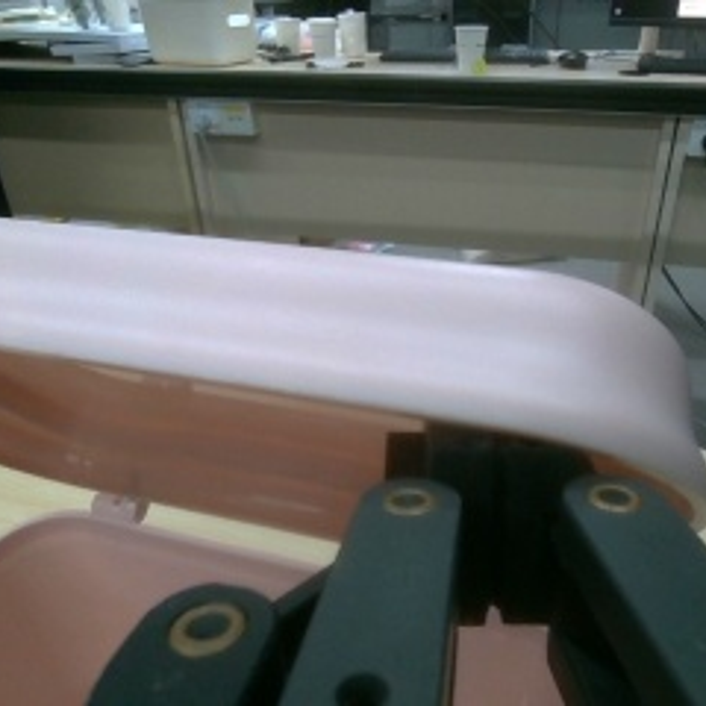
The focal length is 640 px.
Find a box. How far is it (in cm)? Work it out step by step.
Pixel: (198, 30)
Edges: (145, 32), (254, 32)
Size in the image = 254 − 145 = 109 px
True size ≈ 24.6 cm
Distance from the camera = focal length × true size / size in the image = 640 × 24.6 / 109 = 144.4 cm
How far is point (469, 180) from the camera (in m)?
1.514
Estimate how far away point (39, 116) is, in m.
1.606
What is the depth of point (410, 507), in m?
0.074
